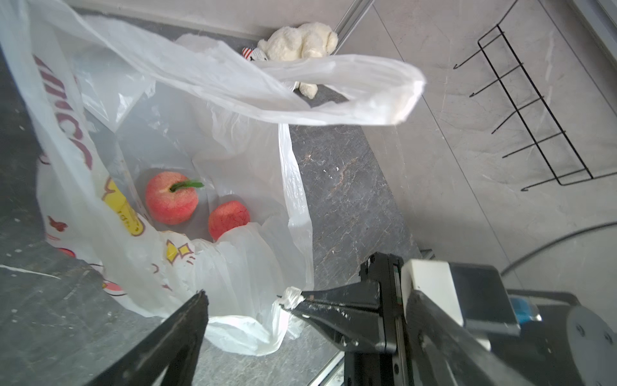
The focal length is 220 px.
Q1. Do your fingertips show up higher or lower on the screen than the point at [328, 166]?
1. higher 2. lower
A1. 2

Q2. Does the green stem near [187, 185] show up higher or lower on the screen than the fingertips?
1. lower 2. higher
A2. 2

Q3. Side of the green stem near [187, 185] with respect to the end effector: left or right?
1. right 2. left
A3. 2

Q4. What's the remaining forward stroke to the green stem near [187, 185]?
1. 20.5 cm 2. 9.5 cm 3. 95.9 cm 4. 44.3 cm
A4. 1

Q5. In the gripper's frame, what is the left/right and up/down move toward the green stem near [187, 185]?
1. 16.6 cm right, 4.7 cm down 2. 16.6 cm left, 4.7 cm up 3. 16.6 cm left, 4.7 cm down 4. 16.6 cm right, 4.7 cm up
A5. 3

